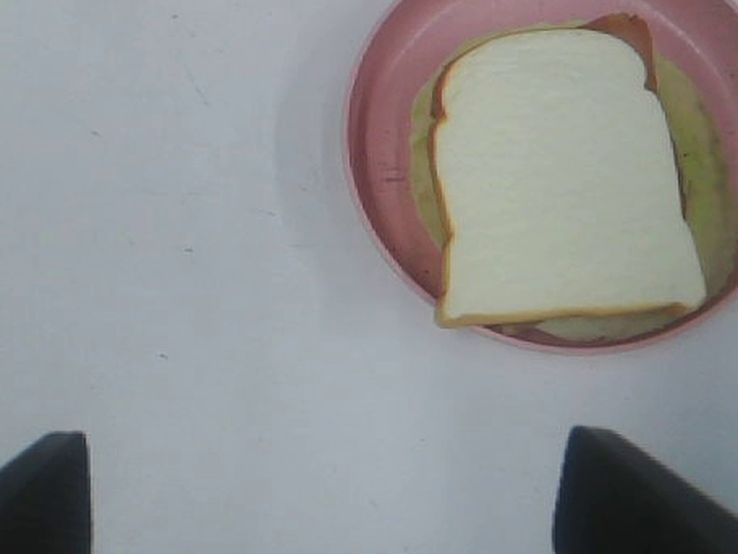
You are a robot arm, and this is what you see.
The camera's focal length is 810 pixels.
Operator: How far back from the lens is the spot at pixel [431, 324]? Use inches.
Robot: 15.3 in
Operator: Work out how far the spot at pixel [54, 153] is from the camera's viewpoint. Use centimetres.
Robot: 41.3 cm
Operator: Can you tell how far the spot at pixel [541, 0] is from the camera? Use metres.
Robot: 0.416 m
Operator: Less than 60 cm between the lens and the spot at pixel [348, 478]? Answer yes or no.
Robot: yes
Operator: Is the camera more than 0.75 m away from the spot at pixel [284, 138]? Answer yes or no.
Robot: no
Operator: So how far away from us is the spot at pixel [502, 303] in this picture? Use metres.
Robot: 0.339 m
